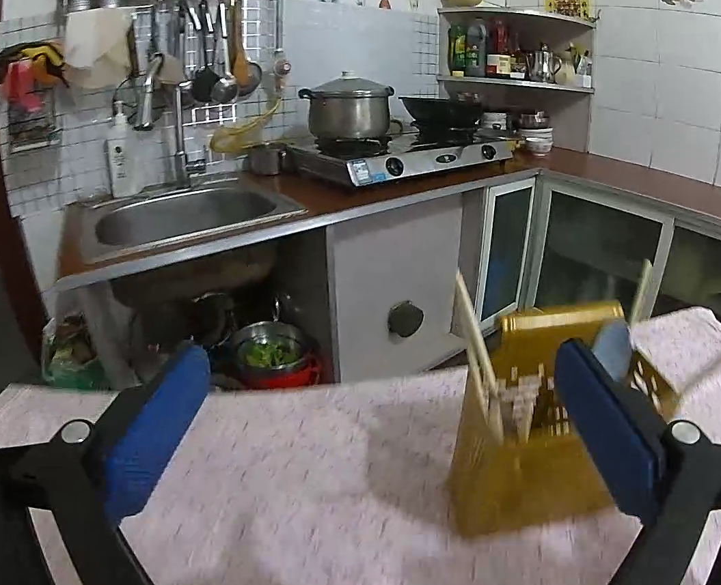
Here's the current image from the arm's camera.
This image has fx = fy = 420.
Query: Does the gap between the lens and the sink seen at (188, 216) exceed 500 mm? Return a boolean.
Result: true
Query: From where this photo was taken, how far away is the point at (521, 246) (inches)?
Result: 61.0 in
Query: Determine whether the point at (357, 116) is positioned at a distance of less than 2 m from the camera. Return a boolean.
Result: true
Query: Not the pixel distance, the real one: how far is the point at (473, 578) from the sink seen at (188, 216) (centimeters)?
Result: 101.1 cm
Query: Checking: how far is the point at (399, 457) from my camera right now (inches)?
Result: 14.7 in
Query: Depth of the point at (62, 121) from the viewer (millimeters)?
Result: 948 mm
